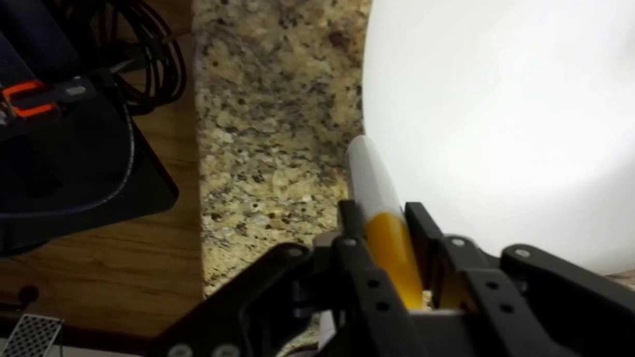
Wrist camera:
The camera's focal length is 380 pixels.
Which is further off, the white bottle seen at x=371, y=175 or the surface at x=329, y=60? the surface at x=329, y=60
Distance of the surface at x=125, y=153 from the lens? 16.0 inches
Find out if the surface at x=195, y=57 is farther than 20 inches from the camera
Return a boolean. false
Need the closer of the surface at x=467, y=189 and the surface at x=335, y=100 to the camera. the surface at x=335, y=100
Tell me the distance from the camera to the surface at x=633, y=262. 12.8 inches
Can you estimate how far the surface at x=467, y=189 is from the white bottle seen at x=371, y=175? 5.0 inches
Where along the depth axis is the surface at x=106, y=252, counting from the camera? 65.4 inches
